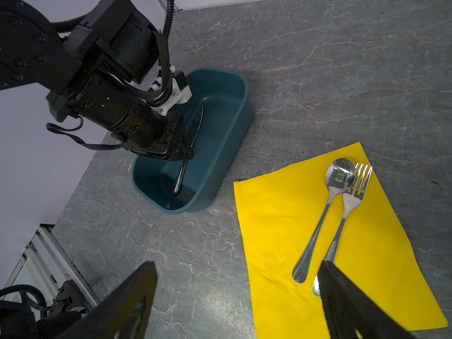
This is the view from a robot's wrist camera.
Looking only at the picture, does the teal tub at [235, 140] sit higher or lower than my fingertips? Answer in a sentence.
The teal tub at [235, 140] is higher in the picture.
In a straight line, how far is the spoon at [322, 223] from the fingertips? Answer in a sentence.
The gap from the gripper tips to the spoon at [322, 223] is around 0.201 m.
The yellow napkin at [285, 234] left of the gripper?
no
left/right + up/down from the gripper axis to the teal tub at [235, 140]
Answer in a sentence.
Aligning the claw with the teal tub at [235, 140] in gripper coordinates takes 0.003 m right and 0.022 m down.
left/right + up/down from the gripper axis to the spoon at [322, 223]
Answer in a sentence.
The sideways and vertical offset from the gripper's axis to the spoon at [322, 223] is 0.118 m right and 0.096 m down.
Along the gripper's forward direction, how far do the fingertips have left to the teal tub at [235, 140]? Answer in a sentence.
Measured along the approach axis, the fingertips are short of the teal tub at [235, 140] by 0.231 m.
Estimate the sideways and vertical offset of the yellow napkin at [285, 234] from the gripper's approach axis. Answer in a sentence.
In the gripper frame, pointing the fingers straight at the yellow napkin at [285, 234] calls for a shift of 0.072 m right and 0.119 m down.
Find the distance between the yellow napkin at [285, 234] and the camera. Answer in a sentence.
The range from the camera to the yellow napkin at [285, 234] is 0.270 m.
